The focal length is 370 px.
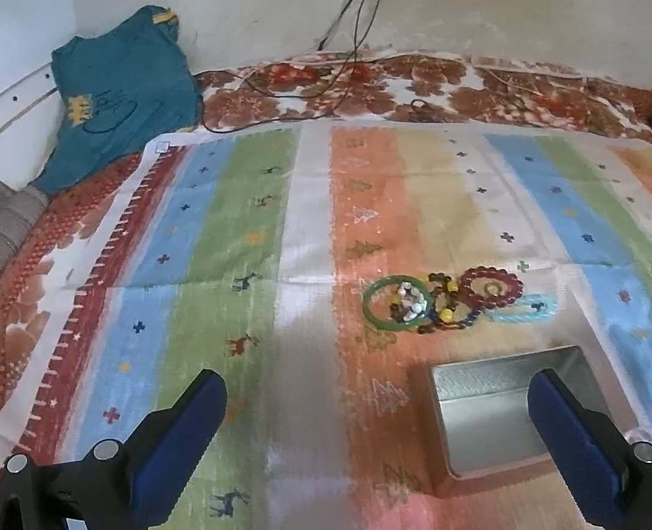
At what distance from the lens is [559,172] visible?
1.899 ft

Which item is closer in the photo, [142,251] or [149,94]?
[142,251]

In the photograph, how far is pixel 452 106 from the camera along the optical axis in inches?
30.25

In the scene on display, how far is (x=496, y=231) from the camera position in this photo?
1.521 ft

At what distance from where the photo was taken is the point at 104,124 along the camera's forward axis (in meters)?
0.695

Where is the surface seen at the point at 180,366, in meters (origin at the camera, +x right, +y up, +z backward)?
(-0.152, -0.102, -0.353)

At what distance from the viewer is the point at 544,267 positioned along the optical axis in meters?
0.411

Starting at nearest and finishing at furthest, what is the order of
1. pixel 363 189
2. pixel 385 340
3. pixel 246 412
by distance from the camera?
pixel 246 412, pixel 385 340, pixel 363 189

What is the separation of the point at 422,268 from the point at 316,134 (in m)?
0.384

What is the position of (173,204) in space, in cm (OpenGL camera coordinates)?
(-25.1, 9.8, -56.8)

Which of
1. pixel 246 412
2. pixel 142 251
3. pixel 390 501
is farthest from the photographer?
pixel 142 251

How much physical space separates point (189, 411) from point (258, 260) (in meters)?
0.367

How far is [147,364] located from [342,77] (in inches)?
32.09

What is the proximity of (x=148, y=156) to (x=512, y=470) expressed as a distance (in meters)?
0.800

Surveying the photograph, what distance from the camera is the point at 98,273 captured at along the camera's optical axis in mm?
465

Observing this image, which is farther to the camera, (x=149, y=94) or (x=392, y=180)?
(x=149, y=94)

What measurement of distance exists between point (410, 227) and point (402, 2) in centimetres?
72.3

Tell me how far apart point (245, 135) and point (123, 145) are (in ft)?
0.943

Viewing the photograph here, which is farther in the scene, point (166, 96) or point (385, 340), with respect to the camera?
point (166, 96)

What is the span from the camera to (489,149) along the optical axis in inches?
25.17

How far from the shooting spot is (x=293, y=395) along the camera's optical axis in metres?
0.323

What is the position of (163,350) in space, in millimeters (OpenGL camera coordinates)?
(-178, -90, -369)

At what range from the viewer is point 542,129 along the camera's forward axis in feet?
2.318
